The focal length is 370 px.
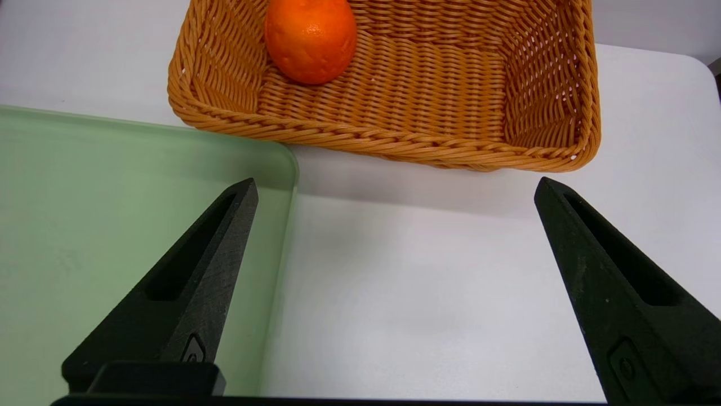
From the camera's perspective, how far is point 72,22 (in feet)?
1.162

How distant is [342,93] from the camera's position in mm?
332

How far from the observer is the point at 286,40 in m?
0.274

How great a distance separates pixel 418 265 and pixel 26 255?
0.311 m

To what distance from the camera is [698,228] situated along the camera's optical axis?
13.08 inches

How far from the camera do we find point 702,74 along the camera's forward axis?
390 millimetres

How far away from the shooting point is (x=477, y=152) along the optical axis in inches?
9.37

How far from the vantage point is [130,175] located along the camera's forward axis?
1.011 ft

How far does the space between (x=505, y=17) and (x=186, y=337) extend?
0.365m

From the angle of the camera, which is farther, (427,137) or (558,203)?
(427,137)

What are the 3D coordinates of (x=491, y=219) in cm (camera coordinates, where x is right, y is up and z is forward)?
(11.3, -1.3, 32.3)

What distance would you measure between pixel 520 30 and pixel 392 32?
116 millimetres

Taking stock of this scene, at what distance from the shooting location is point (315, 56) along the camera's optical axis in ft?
0.921

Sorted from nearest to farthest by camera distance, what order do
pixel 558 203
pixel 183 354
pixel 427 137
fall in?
1. pixel 183 354
2. pixel 558 203
3. pixel 427 137

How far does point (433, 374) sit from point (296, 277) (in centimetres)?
13.0

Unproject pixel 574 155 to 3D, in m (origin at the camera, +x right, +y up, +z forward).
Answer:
(0.143, 0.034, 0.246)

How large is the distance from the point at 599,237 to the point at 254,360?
0.827 feet

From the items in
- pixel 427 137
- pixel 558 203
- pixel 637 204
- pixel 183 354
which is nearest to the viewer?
pixel 183 354

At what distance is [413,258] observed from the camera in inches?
12.11

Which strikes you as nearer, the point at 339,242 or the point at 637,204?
the point at 339,242

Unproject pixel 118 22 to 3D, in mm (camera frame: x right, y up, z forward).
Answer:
(-242, 180, 357)

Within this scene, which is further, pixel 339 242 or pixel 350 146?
pixel 339 242

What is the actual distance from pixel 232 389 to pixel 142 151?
0.211m
